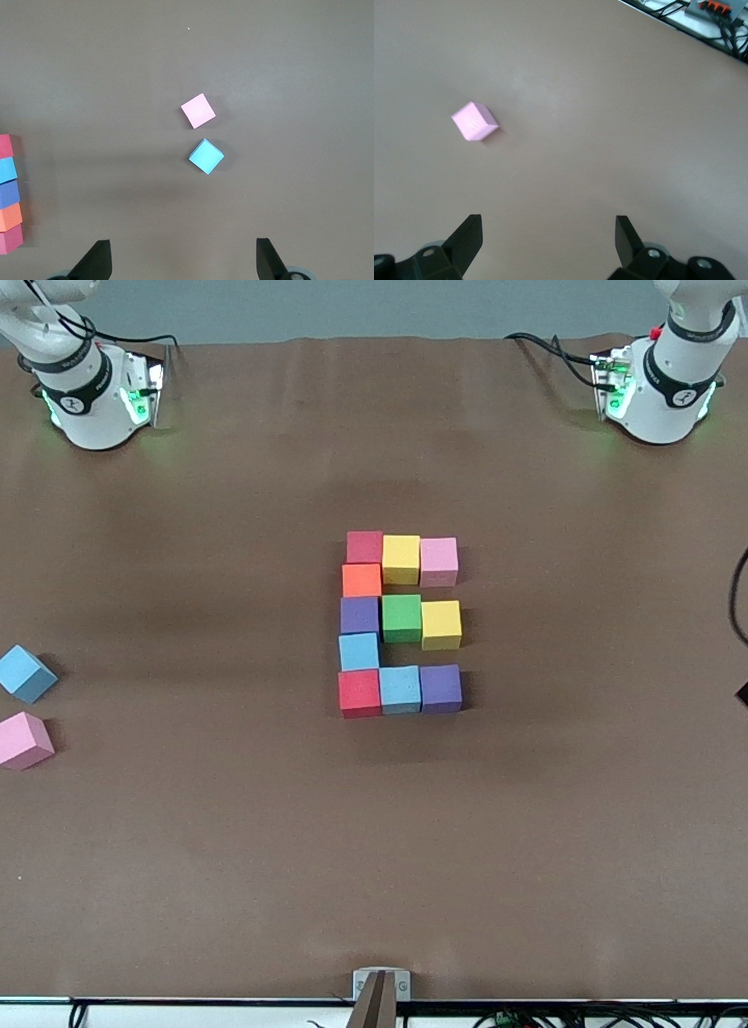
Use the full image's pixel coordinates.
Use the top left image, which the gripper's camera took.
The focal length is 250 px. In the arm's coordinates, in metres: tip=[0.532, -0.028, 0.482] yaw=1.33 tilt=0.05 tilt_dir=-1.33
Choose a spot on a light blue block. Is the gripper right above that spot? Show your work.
Light blue block: pixel (205, 156)
Spot straight below the gripper: (201, 154)
Offset right in the image ≈ 0.010 m
Offset up in the image ≈ -0.005 m
Image right, in the arm's axes = (cos(yaw), sin(yaw)) = (cos(1.33), sin(1.33)) = (0.238, 0.971)
Image up, in the arm's axes = (-sin(yaw), cos(yaw)) = (-0.971, 0.238)
Move = offset right · image right + offset up · image up = 0.010 · (0.238, 0.971) + (-0.005) · (-0.971, 0.238) = (0.007, 0.009) m
New position = tip + move = (0.532, -0.028) + (0.007, 0.009) = (0.539, -0.019) m
Length of the move = √(0.007² + 0.009²) = 0.011 m
Lined up (within 0.02 m)? 0.011 < 0.02, so yes
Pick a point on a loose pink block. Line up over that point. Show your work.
Loose pink block: pixel (199, 110)
Spot straight below the gripper: (201, 154)
Offset right in the image ≈ -0.004 m
Offset up in the image ≈ 0.103 m
Image right, in the arm's axes = (cos(yaw), sin(yaw)) = (cos(1.33), sin(1.33)) = (0.238, 0.971)
Image up, in the arm's axes = (-sin(yaw), cos(yaw)) = (-0.971, 0.238)
Move = offset right · image right + offset up · image up = -0.004 · (0.238, 0.971) + 0.103 · (-0.971, 0.238) = (-0.101, 0.021) m
New position = tip + move = (0.532, -0.028) + (-0.101, 0.021) = (0.431, -0.007) m
Length of the move = √((-0.101)² + 0.021²) = 0.103 m
Lined up already (within 0.02 m)? 0.103 ≥ 0.02, so no
